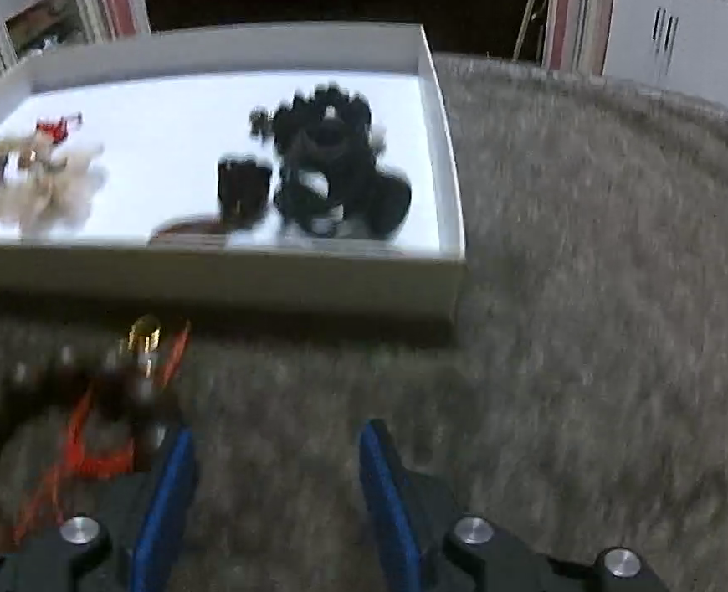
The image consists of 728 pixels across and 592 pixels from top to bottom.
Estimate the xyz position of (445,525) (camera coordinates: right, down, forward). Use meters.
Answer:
(0.016, 0.040, 0.084)

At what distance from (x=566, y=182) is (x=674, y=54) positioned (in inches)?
43.93

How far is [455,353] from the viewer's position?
0.183 metres

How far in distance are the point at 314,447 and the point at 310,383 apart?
0.024 meters

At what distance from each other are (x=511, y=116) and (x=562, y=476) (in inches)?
9.37

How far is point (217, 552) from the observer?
0.130 m

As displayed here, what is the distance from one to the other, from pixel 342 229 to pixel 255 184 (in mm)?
45

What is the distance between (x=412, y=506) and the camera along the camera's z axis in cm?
8.8

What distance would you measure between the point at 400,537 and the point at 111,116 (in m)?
0.333

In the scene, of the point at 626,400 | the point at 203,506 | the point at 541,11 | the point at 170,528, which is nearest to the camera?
the point at 170,528

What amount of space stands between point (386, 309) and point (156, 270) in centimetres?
8.7

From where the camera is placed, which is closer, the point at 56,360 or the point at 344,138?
the point at 56,360

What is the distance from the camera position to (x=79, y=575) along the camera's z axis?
0.060 metres

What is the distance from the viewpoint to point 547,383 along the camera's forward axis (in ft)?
0.569

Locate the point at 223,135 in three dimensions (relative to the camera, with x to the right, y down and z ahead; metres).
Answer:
(-0.081, -0.096, 0.285)

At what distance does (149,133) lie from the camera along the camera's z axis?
0.947 ft

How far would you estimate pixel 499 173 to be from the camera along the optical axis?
26.4cm

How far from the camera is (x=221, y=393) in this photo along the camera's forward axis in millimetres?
168

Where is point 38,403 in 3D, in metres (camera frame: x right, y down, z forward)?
(-0.116, 0.040, 0.156)

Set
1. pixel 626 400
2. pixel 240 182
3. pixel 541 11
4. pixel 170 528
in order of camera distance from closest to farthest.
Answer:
pixel 170 528
pixel 626 400
pixel 240 182
pixel 541 11

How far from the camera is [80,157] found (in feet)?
0.849

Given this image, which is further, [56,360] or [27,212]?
[27,212]

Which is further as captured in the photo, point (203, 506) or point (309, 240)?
point (309, 240)
